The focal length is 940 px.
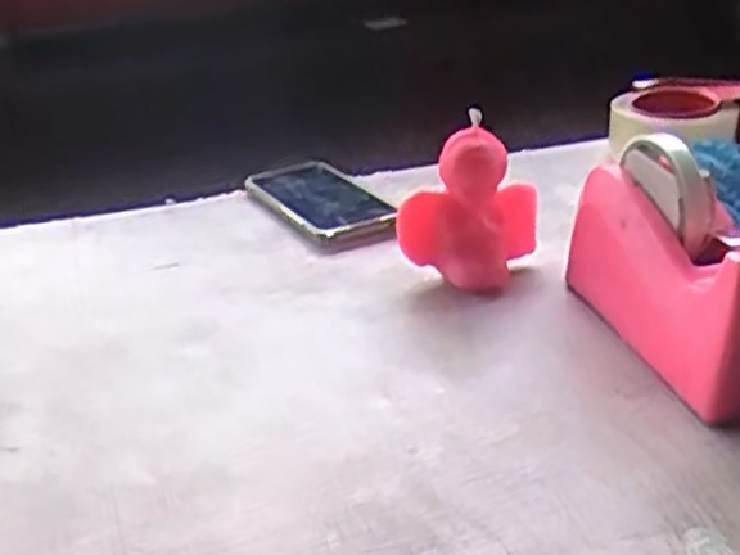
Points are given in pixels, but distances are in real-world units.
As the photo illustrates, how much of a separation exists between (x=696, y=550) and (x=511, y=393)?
0.470 feet

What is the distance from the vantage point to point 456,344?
60.5cm

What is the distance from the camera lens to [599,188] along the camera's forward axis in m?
0.610

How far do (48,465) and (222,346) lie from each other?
0.448 ft

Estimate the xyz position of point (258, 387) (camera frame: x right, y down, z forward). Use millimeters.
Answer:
(-65, 64, 555)

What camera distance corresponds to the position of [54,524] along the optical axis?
460mm

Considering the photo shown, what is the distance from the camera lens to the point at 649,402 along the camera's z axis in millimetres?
538

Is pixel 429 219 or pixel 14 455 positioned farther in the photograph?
pixel 429 219

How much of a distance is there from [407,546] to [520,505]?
6.2 centimetres

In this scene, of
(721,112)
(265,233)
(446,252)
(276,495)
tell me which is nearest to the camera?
(276,495)

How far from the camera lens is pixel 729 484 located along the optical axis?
46.7 centimetres

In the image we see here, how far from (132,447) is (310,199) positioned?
34.2 centimetres

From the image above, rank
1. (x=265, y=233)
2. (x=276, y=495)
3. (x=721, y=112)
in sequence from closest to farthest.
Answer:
(x=276, y=495) < (x=265, y=233) < (x=721, y=112)

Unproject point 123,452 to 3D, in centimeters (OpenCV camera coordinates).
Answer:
(-13.3, 9.5, 51.2)

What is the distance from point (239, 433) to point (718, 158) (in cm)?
36.9

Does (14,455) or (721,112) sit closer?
(14,455)

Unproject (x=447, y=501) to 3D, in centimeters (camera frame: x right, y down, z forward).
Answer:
(3.8, 11.0, 46.0)

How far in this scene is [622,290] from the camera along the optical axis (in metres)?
0.574

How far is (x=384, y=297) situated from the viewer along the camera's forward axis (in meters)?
0.667

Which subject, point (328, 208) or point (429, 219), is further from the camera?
point (328, 208)

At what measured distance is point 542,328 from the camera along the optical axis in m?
0.621

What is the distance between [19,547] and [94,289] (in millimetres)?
270

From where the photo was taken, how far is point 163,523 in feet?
1.507
